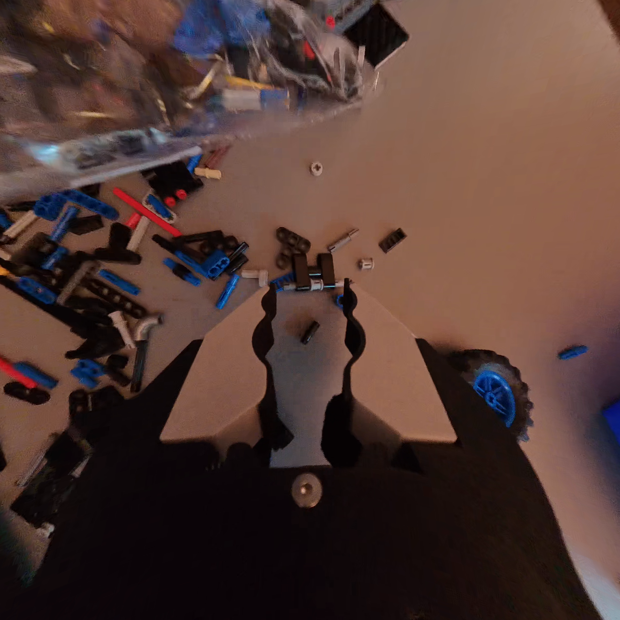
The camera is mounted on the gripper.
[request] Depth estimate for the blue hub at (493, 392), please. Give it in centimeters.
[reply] 14.8 cm
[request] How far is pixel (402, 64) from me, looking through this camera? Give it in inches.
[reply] 7.0 in
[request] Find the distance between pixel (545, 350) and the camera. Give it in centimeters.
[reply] 17.7 cm
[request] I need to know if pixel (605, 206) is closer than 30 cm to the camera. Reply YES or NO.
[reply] YES
